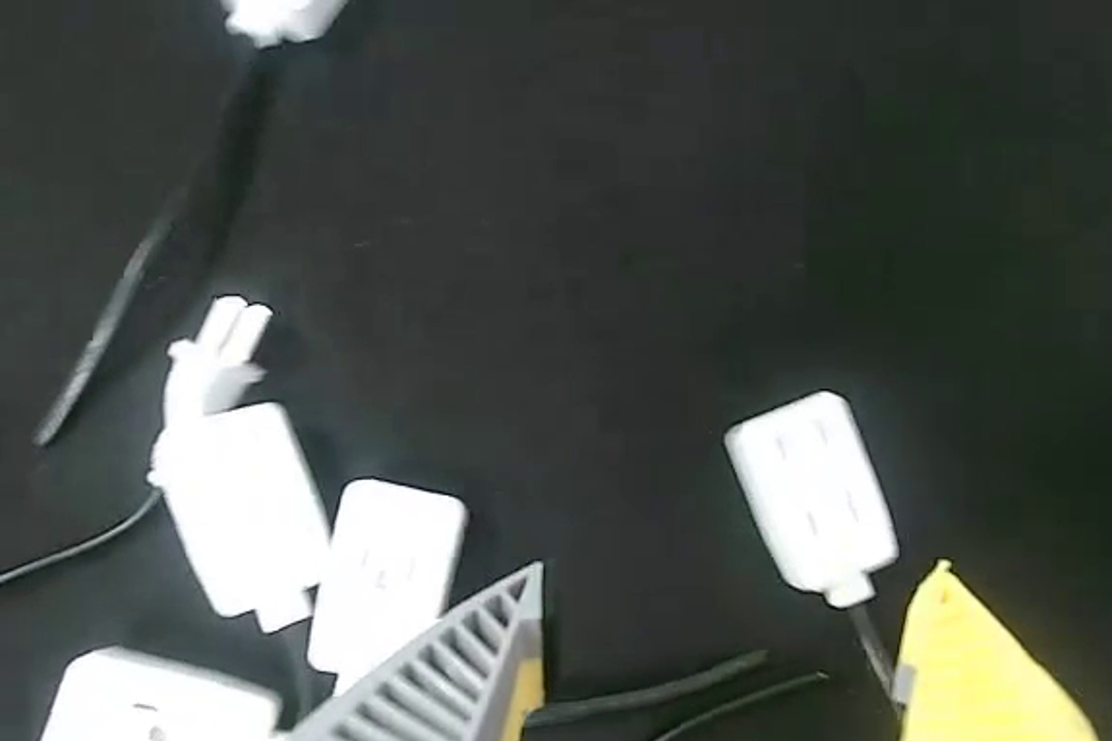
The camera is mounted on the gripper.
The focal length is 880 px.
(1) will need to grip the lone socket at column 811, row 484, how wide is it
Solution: Something like 3.5 centimeters.
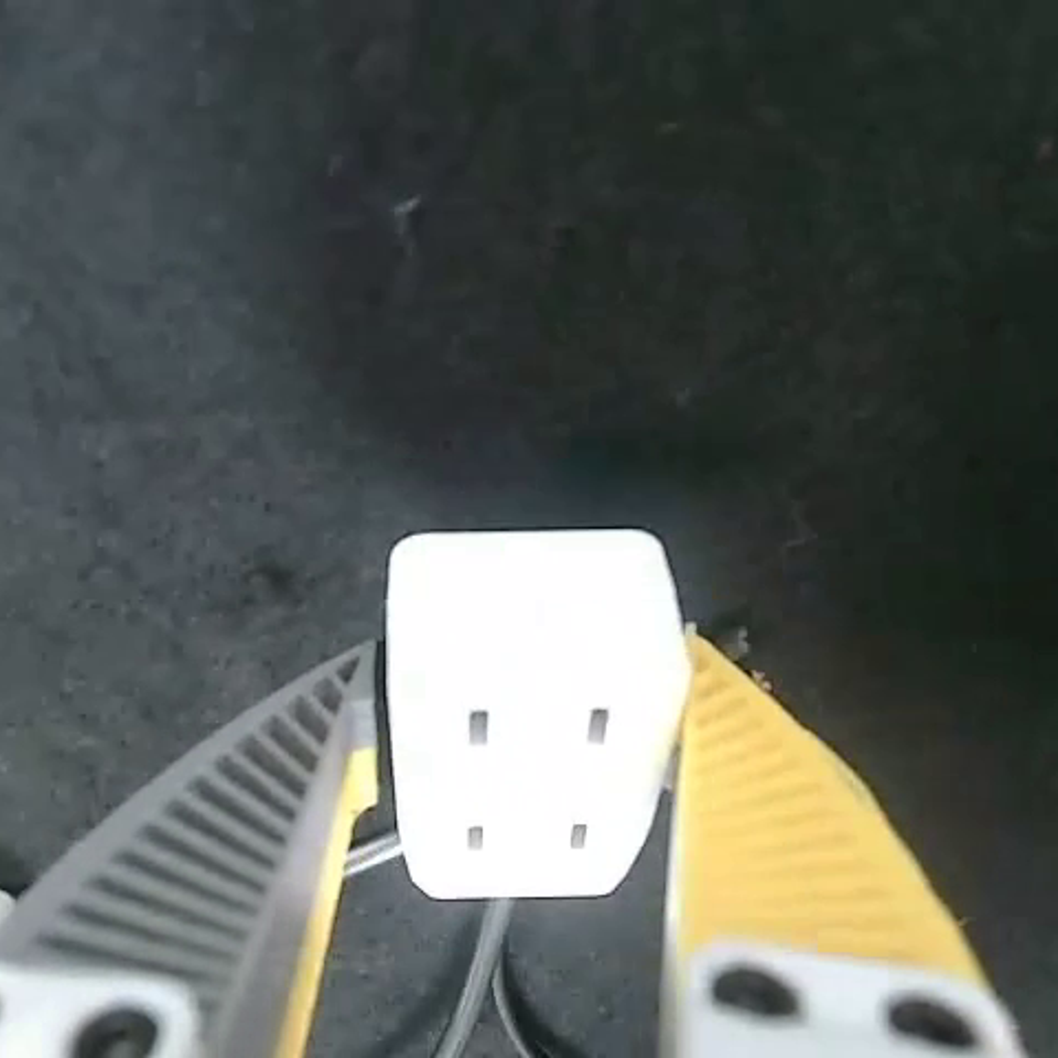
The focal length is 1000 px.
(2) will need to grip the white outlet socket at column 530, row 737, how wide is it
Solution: Something like 3.1 centimeters.
